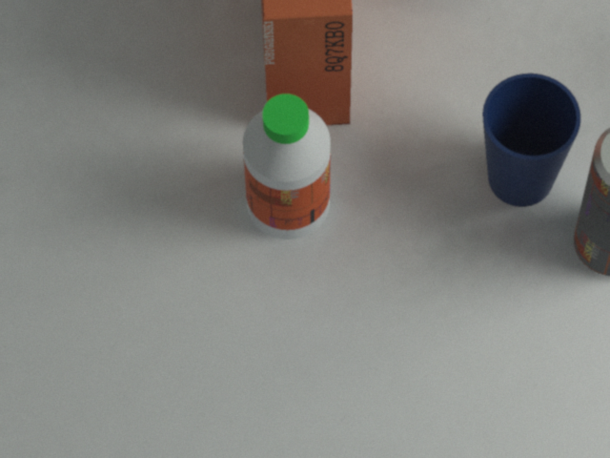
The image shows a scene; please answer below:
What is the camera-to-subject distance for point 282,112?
145.0 centimetres

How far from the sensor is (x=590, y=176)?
145.0 cm

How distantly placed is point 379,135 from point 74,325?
0.254 m

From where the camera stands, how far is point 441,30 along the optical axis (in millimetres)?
1623

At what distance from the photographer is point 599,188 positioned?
56.66 inches

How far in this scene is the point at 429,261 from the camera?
1544 mm

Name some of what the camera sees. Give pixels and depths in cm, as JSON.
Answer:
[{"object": "bottle", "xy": [287, 168], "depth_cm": 146.7}]

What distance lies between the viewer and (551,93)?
1.511 meters

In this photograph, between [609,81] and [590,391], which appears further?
[609,81]

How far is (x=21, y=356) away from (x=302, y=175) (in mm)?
229

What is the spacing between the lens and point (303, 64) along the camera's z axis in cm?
150.9

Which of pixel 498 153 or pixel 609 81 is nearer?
pixel 498 153

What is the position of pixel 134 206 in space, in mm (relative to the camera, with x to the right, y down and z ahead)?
(-118, -16, 1564)

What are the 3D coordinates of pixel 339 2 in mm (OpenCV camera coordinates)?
(23, -147, 1458)

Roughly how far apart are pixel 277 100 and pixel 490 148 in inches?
5.94

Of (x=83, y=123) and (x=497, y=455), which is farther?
(x=83, y=123)

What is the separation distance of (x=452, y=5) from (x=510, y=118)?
0.130 m

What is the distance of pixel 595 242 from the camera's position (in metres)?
1.500
